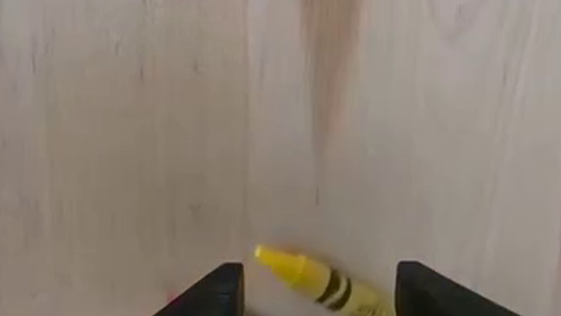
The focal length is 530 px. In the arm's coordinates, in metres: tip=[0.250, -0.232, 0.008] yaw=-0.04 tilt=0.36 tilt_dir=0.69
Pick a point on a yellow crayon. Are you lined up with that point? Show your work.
Yellow crayon: pixel (321, 282)
Going straight down, the gripper lands at: (295, 268)
Error right in the picture ≈ 0.007 m
Error up in the picture ≈ -0.005 m
Picture right, in the arm's axes = (cos(yaw), sin(yaw)) = (cos(-0.04), sin(-0.04)) = (0.999, -0.040)
Picture up, in the arm's axes = (-sin(yaw), cos(yaw)) = (0.040, 0.999)
Move = error right × picture right + error up × picture up = 0.007 × (0.999, -0.040) + (-0.005) × (0.040, 0.999) = (0.007, -0.005) m
New position = tip + move = (0.250, -0.232) + (0.007, -0.005) = (0.257, -0.237) m
Length of the move = √(0.007² + (-0.005)²) = 0.009 m
Lined up (within 0.02 m)? 0.009 < 0.02, so yes
